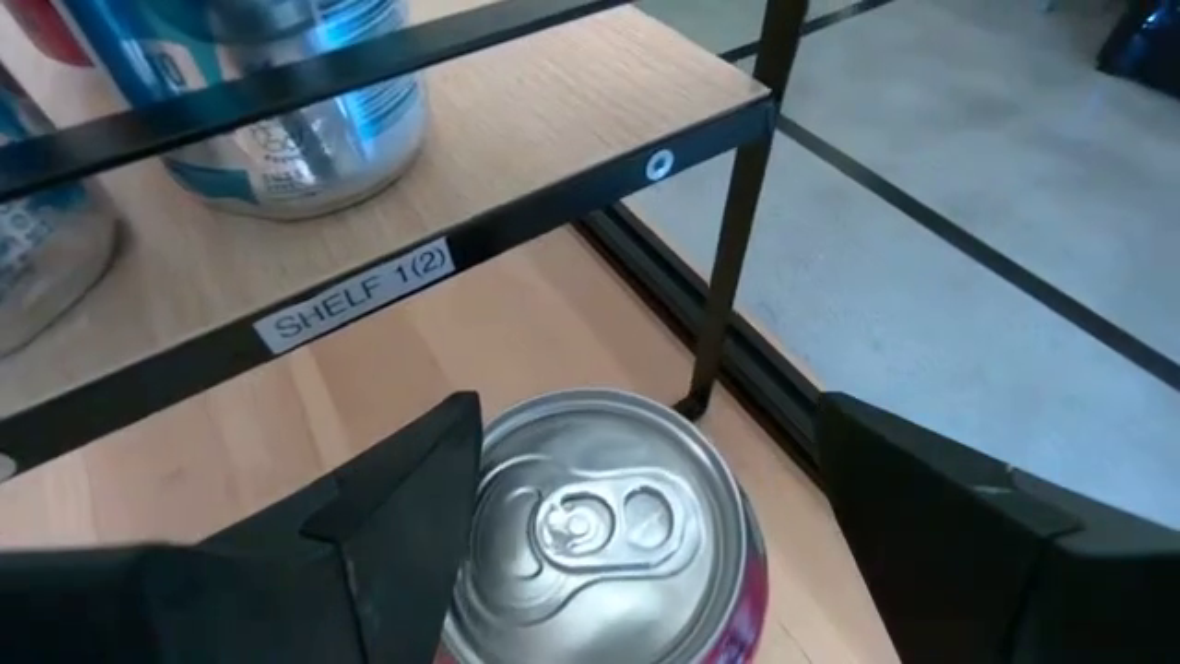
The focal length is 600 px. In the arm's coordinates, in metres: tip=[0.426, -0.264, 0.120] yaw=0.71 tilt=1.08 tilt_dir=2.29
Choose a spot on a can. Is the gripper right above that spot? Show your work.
Can: pixel (613, 572)
Going straight down, the gripper lands at: (643, 433)
Offset right in the picture ≈ -0.006 m
Offset up in the picture ≈ -0.025 m
Picture right, in the arm's axes = (cos(yaw), sin(yaw)) = (cos(0.71), sin(0.71)) = (0.758, 0.652)
Picture up, in the arm's axes = (-sin(yaw), cos(yaw)) = (-0.652, 0.758)
Move = offset right × picture right + offset up × picture up = -0.006 × (0.758, 0.652) + (-0.025) × (-0.652, 0.758) = (0.012, -0.023) m
New position = tip + move = (0.426, -0.264) + (0.012, -0.023) = (0.438, -0.287) m
Distance to move = √(0.012² + (-0.023)²) = 0.026 m
Lined up (within 0.02 m)? 0.026 ≥ 0.02, so no
